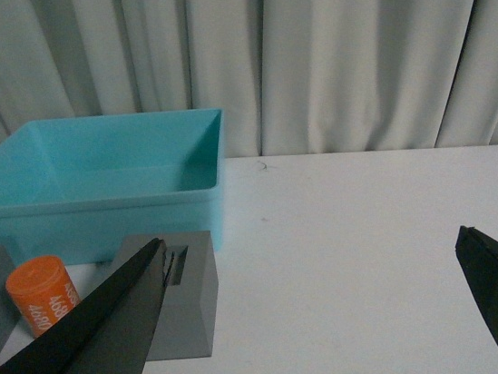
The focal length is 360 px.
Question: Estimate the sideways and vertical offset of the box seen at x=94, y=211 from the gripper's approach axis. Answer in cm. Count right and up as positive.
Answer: [-19.8, -17.5]

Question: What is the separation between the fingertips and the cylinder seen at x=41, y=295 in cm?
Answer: 31.4

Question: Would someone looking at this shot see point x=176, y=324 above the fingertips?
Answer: No

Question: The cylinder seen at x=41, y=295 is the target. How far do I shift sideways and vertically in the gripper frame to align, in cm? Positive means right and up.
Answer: [-20.9, -19.1]

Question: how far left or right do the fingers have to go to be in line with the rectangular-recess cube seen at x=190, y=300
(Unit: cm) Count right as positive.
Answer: -7.2

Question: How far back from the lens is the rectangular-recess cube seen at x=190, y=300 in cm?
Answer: 29.7

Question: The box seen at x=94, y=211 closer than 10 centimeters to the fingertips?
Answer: No

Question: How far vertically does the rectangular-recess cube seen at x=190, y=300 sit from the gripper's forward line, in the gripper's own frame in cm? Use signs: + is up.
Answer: -18.0

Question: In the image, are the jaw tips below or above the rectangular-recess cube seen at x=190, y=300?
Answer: Above

